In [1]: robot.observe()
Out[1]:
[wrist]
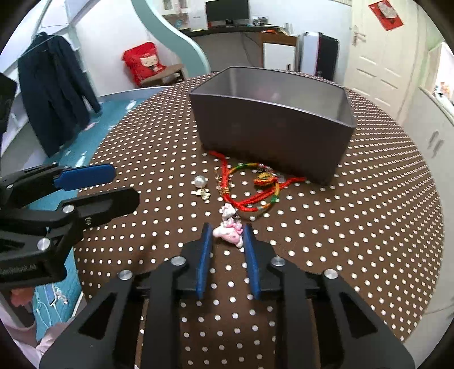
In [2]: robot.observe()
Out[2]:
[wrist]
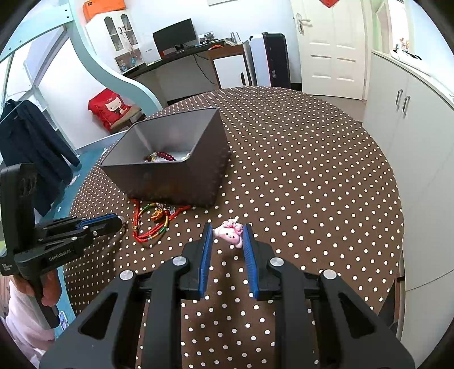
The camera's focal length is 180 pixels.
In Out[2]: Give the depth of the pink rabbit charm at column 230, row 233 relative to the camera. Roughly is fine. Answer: ~0.12 meters
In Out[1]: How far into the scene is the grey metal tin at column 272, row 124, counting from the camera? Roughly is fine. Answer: ~0.13 meters
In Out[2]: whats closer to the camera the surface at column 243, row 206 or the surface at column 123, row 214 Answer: the surface at column 243, row 206
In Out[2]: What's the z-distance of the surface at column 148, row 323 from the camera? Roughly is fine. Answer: ~0.04 meters
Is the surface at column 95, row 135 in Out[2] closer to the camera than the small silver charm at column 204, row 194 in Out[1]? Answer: no
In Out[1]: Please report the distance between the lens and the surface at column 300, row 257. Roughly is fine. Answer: ~0.12 meters
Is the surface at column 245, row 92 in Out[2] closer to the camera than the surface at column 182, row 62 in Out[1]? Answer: yes
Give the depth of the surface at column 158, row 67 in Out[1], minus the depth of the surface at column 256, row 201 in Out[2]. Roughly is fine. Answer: 1.23 meters
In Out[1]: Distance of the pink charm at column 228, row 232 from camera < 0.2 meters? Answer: yes
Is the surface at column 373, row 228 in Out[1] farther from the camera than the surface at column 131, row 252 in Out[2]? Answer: no
